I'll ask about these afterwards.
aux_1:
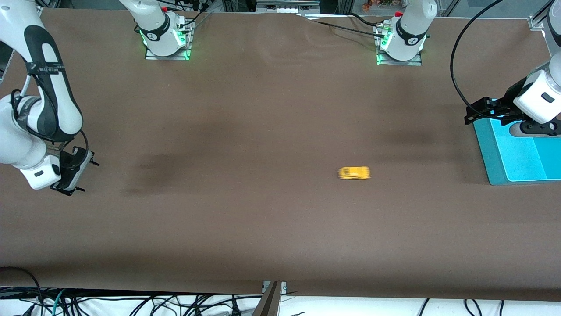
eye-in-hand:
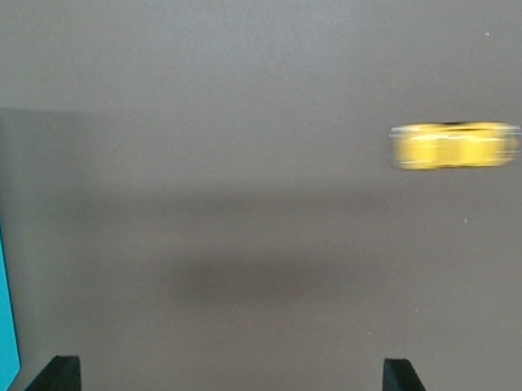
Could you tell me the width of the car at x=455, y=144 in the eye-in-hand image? Just about 1.9 in.
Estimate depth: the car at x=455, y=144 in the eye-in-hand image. I'd say 21.1 in.
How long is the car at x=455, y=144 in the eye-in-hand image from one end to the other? About 5.4 in, I think.
